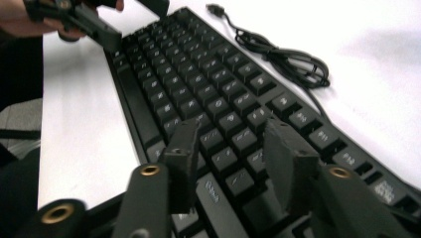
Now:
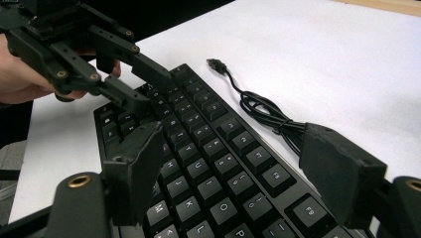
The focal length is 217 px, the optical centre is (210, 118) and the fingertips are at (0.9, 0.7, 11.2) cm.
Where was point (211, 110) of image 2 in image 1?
[210, 40]
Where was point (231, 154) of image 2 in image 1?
[226, 70]
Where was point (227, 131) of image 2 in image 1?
[223, 54]
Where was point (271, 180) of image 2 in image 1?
[257, 85]
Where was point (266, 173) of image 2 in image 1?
[253, 80]
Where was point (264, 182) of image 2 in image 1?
[251, 87]
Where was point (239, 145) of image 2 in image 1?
[232, 63]
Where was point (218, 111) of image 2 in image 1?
[216, 41]
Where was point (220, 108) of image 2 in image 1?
[218, 38]
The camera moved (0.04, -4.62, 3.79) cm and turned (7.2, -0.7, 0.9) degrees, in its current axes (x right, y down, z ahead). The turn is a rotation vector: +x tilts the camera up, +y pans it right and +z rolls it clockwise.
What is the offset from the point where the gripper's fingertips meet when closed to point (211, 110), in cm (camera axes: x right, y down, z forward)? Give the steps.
Same point in image 1: (210, 40)
Lens distortion: small
Without the rotation = (210, 40) rotated by (-7.2, 0.7, -0.9) degrees = (212, 70)
Shift in y = 70 - 110 = -40 px
Pixels from centre = 70 - 118 = -48 px
Depth = (focal length * move down - pixels from centre * move ahead) / shift = (217 * (-4.62) - (-48) * 3.79) / (-40) = (-1002.54 - (-181.92)) / (-40) = -820.62 / (-40) = 20.5 cm
Right of the camera = (x - centre x) * depth / focal length = (211 - 210) * 20.5 / 217 = 0.1 cm
Down from the camera = (y - centre y) * depth / focal length = (110 - 118) * 20.5 / 217 = -0.8 cm
Offset = (right, down, depth) - fingertips = (0.1, -0.8, 20.5) - (0.9, 0.7, 11.2) = (-0.8, -1.5, 9.3) cm
Would the fingertips close on that exact spot? no
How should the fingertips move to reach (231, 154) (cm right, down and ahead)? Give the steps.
Same point in image 1: (226, 70)
Lens distortion: small
Without the rotation = (226, 70) rotated by (-7.2, 0.7, -0.9) degrees = (228, 98)
Shift in y = 98 - 154 = -56 px
Pixels from centre = 98 - 118 = -20 px
Depth = (focal length * move down - pixels from centre * move ahead) / shift = (217 * (-4.62) - (-20) * 3.79) / (-56) = (-1002.54 - (-75.8)) / (-56) = -926.74 / (-56) = 16.5 cm
Right of the camera = (x - centre x) * depth / focal length = (231 - 210) * 16.5 / 217 = 1.6 cm
Down from the camera = (y - centre y) * depth / focal length = (154 - 118) * 16.5 / 217 = 2.7 cm
Offset = (right, down, depth) - fingertips = (1.6, 2.7, 16.5) - (0.9, 0.7, 11.2) = (0.7, 2.0, 5.3) cm
Would the fingertips close on that exact spot? no
